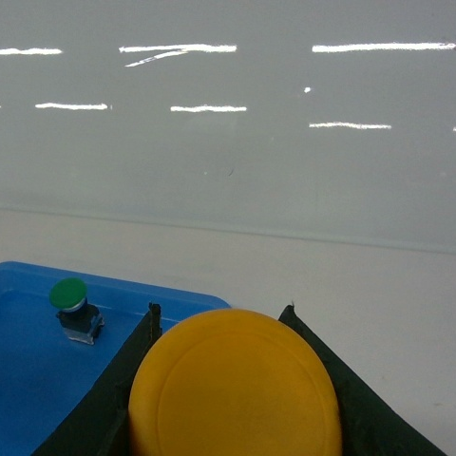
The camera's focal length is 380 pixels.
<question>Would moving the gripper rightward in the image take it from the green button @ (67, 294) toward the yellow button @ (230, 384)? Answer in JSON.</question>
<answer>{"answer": "yes"}</answer>
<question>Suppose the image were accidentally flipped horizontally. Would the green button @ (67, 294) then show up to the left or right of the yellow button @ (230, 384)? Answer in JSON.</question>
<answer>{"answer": "right"}</answer>
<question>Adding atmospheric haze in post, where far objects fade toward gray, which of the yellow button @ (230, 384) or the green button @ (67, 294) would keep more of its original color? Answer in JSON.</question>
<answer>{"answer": "the yellow button"}</answer>
